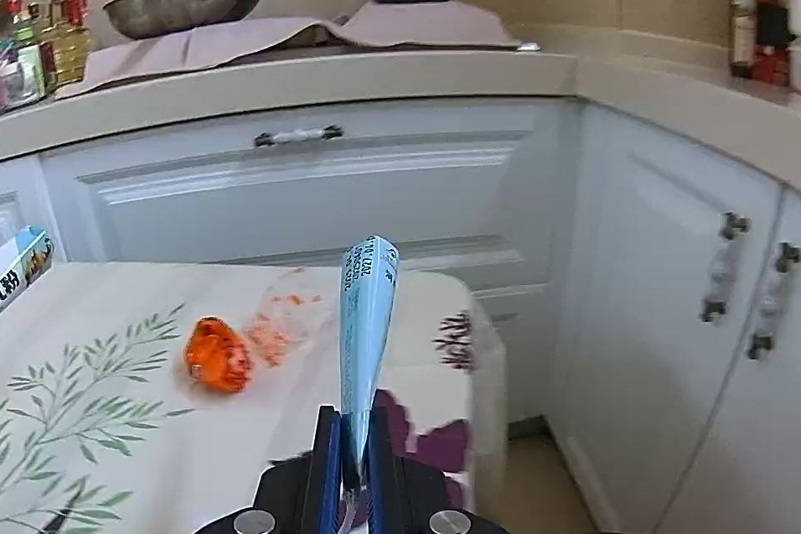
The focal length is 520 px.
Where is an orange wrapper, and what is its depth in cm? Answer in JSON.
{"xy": [215, 349], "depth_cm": 32.3}
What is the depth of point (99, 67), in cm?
72.4
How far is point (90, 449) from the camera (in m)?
0.283
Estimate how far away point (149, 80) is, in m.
0.629
